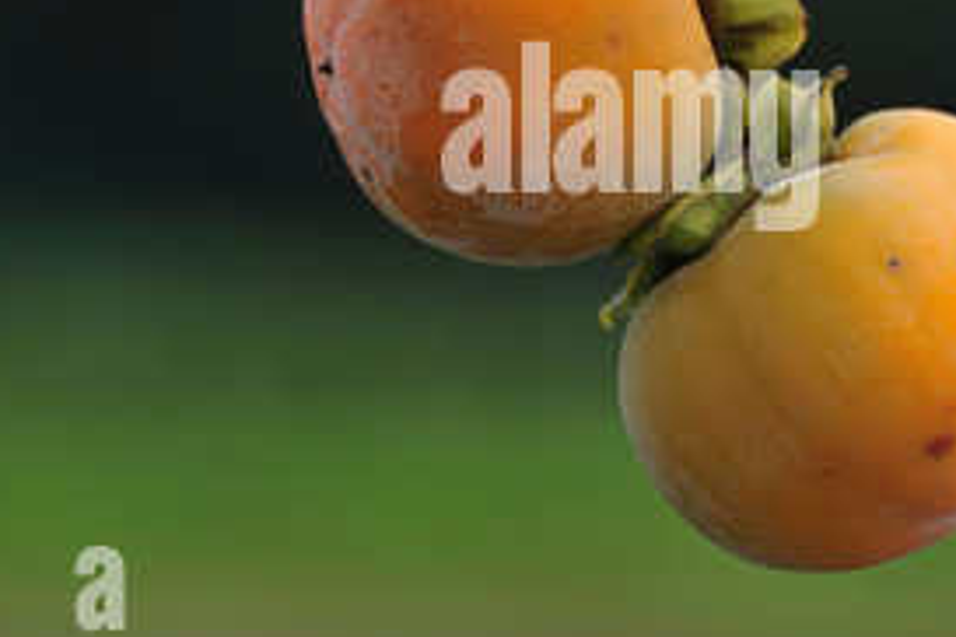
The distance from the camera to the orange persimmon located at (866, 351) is 35.3 cm.
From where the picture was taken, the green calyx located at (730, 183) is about 37.4 cm away.
